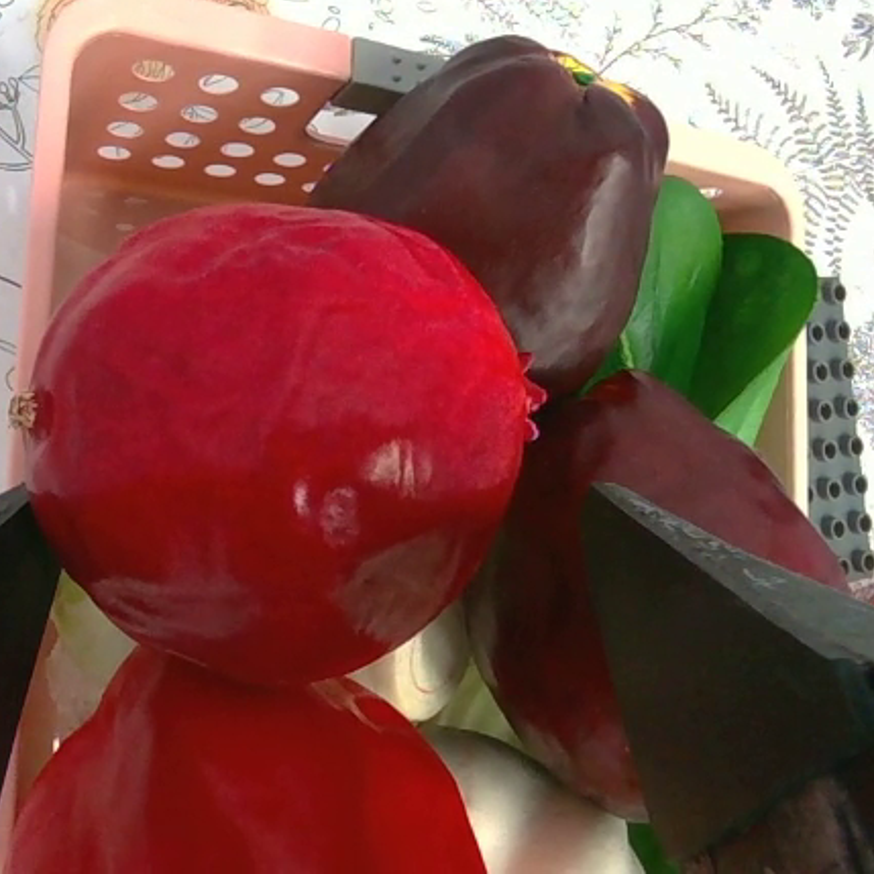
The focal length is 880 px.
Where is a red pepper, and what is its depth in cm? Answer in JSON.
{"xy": [223, 777], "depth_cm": 12.3}
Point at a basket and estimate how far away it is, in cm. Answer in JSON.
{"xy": [186, 84], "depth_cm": 19.5}
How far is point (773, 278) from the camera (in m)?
0.247
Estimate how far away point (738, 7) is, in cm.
36.6
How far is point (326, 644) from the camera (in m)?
0.114
